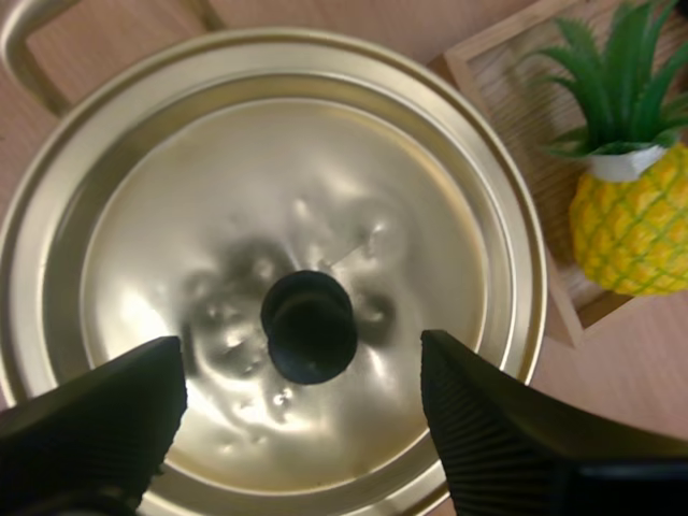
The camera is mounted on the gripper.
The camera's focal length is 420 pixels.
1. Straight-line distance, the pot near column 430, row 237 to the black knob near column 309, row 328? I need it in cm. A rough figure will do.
approximately 6 cm
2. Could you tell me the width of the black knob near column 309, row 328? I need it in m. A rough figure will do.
approximately 0.02 m
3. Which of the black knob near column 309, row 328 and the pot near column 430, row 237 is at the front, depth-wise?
the black knob
